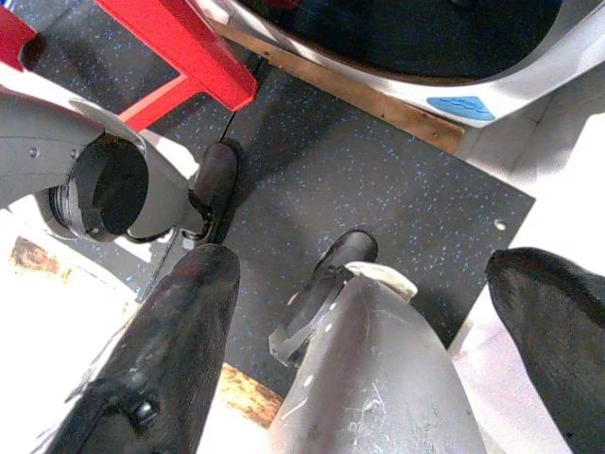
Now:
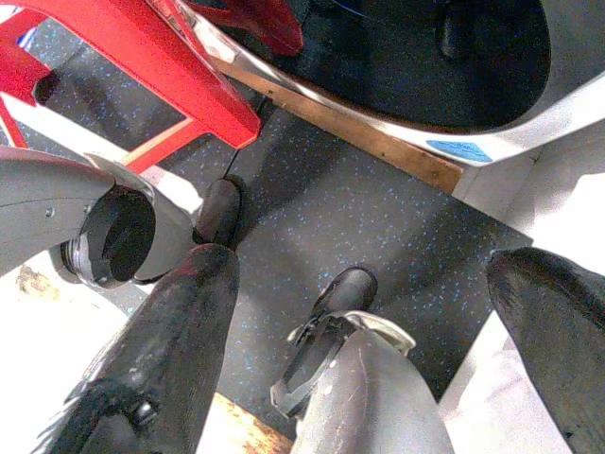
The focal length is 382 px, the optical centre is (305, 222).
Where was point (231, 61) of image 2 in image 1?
[225, 22]
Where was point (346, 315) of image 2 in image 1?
[346, 266]
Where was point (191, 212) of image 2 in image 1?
[187, 177]
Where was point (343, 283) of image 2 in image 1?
[343, 246]
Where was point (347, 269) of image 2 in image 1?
[347, 231]
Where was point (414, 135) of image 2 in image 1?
[415, 93]
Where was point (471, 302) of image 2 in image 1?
[472, 263]
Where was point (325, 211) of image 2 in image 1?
[324, 173]
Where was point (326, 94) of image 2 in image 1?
[325, 51]
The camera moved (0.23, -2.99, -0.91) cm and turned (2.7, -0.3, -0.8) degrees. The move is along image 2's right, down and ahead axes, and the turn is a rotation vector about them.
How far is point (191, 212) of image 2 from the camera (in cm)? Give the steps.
Same point in image 1: (187, 177)
Lens distortion: small
Without the rotation = (187, 177) rotated by (-2.7, 0.3, 0.8) degrees = (190, 194)
Disparity in y = 194 - 212 = -18 px
Pixels from centre = 194 - 222 = -28 px
Depth = (focal length · move down - pixels from centre · move ahead) / disparity = (382 · (-2.99) - (-28) · (-0.91)) / (-18) = (-1142.18 - 25.48) / (-18) = -1167.66 / (-18) = 64.9 cm
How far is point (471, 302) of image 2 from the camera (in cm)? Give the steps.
Same point in image 1: (472, 263)
Lens distortion: small
Without the rotation = (472, 263) rotated by (-2.7, 0.3, 0.8) degrees = (475, 284)
Disparity in y = 284 - 302 = -18 px
Pixels from centre = 284 - 222 = 62 px
Depth = (focal length · move down - pixels from centre · move ahead) / disparity = (382 · (-2.99) - 62 · (-0.91)) / (-18) = (-1142.18 - (-56.42)) / (-18) = -1085.76 / (-18) = 60.3 cm
